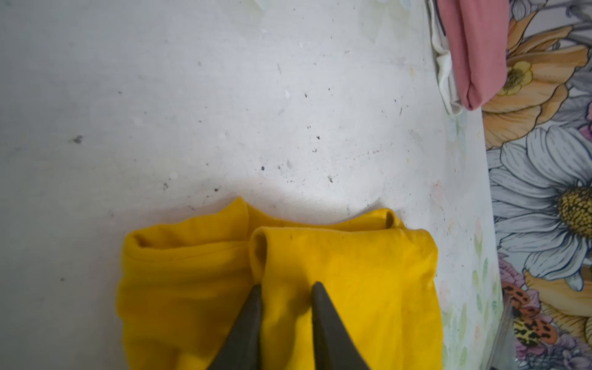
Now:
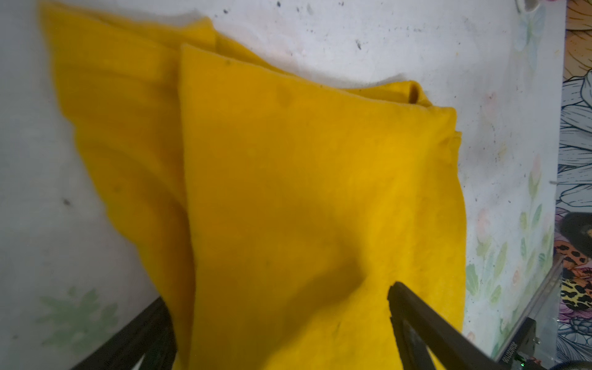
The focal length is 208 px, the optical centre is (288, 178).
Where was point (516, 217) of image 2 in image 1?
[469, 277]
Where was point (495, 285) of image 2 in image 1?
[462, 348]
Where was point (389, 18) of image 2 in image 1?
[353, 150]
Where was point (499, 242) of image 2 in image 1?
[460, 306]
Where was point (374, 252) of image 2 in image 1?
out of view
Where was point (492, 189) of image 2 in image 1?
[447, 260]
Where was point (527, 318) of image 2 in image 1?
[491, 368]
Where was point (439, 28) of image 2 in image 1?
[392, 144]
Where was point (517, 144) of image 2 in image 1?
[461, 215]
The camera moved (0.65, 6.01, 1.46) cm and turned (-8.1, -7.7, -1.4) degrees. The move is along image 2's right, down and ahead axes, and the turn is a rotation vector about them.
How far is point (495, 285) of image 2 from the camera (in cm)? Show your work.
In image 1: (462, 348)
Lens distortion: small, but non-square pixels can throw off triangulation
Estimated depth ≈ 28.4 cm
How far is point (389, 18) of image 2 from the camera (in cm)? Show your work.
In image 1: (353, 150)
Lens distortion: small, but non-square pixels can throw off triangulation
Estimated depth ≈ 14.4 cm
